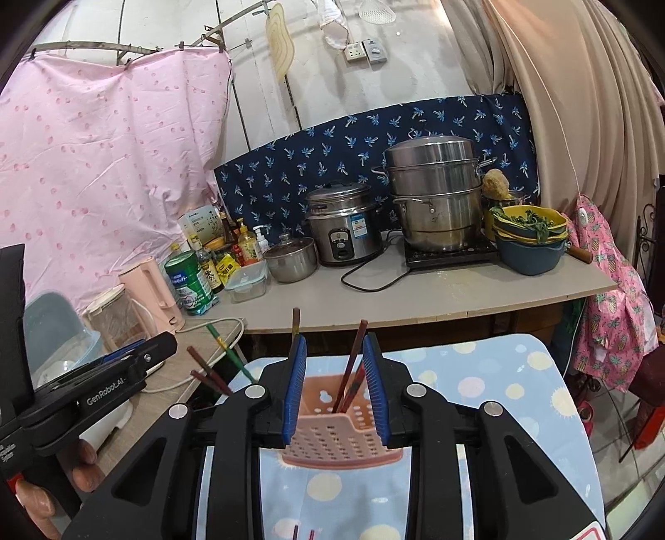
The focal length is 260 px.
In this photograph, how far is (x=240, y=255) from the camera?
1.032 meters

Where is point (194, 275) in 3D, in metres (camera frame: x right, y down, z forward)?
(-0.471, -0.014, 0.776)

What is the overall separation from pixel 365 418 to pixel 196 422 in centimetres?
31.6

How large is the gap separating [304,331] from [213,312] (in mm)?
394

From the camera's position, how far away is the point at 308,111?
0.986 m

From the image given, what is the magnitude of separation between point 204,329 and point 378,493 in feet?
1.981

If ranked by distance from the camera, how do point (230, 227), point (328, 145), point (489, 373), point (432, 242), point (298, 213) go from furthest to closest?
point (298, 213), point (230, 227), point (328, 145), point (432, 242), point (489, 373)

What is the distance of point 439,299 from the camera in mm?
577

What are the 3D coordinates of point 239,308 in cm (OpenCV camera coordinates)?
(-30.9, 9.4, 79.5)

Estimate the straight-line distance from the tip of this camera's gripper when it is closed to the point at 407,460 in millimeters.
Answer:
288

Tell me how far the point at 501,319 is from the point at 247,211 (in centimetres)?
116.5

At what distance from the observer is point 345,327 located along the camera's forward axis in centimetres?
58.4

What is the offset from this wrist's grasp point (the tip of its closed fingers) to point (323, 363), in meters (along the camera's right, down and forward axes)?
(-0.025, 0.144, 0.402)

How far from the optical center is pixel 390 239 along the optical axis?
40.98 inches

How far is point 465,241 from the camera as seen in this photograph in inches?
26.37

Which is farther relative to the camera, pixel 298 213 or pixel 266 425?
pixel 298 213

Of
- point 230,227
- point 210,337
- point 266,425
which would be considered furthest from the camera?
point 230,227

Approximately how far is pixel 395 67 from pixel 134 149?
1.126 m

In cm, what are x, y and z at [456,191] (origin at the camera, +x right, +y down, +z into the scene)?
(31.9, -23.1, 59.4)

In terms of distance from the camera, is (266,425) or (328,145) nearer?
(266,425)

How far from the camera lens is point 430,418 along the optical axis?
6.4 cm

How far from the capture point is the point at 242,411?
0.219ft

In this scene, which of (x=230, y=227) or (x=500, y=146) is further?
(x=230, y=227)

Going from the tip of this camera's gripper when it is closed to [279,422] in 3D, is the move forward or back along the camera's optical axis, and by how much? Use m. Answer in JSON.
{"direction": "back", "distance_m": 0.061}

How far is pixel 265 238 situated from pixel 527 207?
3.698ft

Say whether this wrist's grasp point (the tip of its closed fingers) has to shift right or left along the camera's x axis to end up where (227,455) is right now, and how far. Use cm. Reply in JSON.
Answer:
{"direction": "left", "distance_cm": 2.8}

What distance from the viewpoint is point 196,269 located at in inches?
30.99
